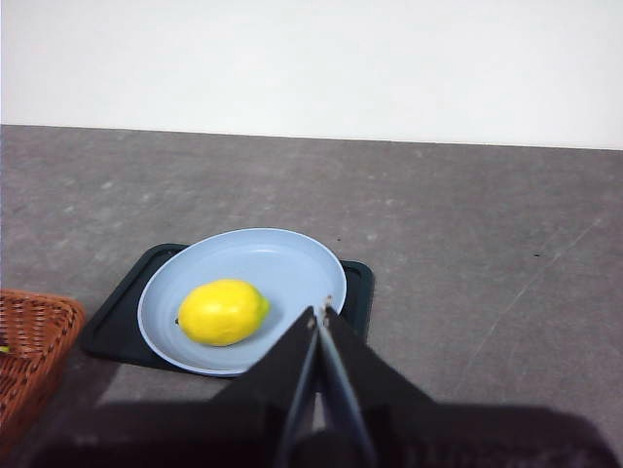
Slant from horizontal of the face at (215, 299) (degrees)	17
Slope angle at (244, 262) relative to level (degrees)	12
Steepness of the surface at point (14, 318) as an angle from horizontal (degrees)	71
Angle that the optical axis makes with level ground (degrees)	36
